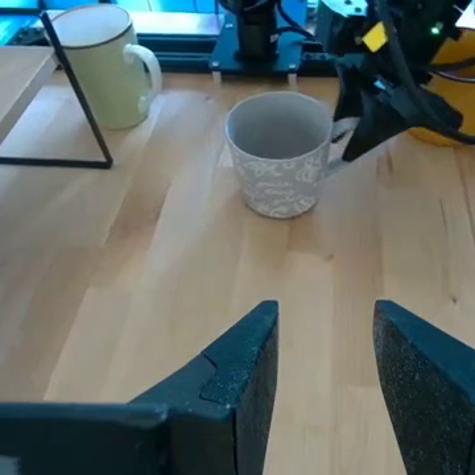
Would the amber-yellow mug at (473, 86) be in the half of this photo touching the neighbouring image if the neighbour went on the left?
A) no
B) yes
Answer:
A)
If a person has spotted the grey-beige patterned coffee mug at (283, 129), is looking rightward in the picture the right advice for finding the amber-yellow mug at (473, 86)?
A) yes
B) no
Answer:
A)
